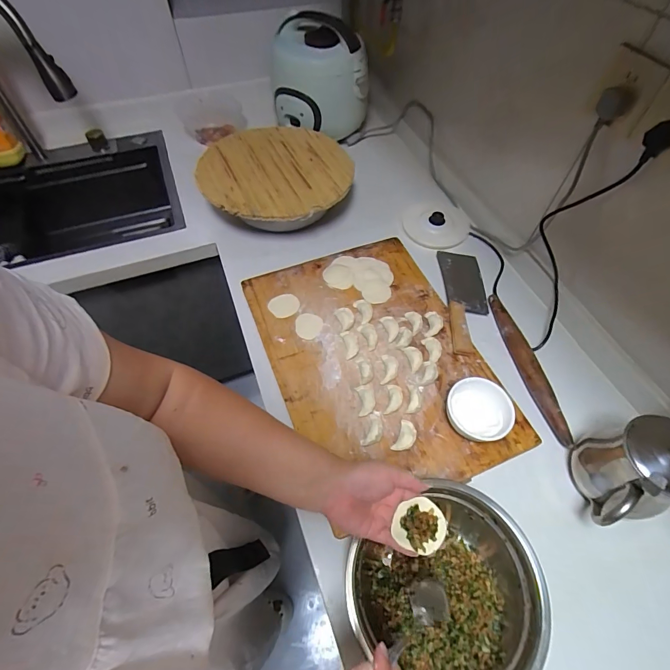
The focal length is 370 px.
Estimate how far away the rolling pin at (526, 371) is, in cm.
65.9
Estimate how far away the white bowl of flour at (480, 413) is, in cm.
57.3
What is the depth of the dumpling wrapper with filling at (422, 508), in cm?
41.0
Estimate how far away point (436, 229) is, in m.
0.845
